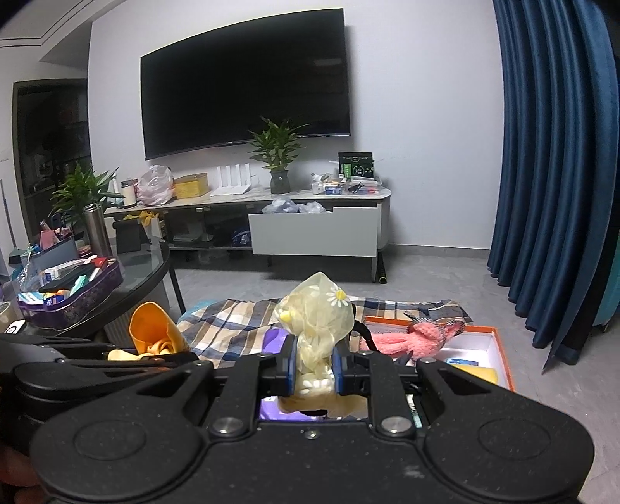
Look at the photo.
point [399, 318] z distance from camera = 0.54m.
farther from viewpoint point [536, 186] vs point [370, 32] = Point [370, 32].
distance to point [162, 218] minus distance to point [287, 201] = 0.22m.
point [201, 61] camera depth = 1.34m.
range to point [215, 209] = 1.52m.
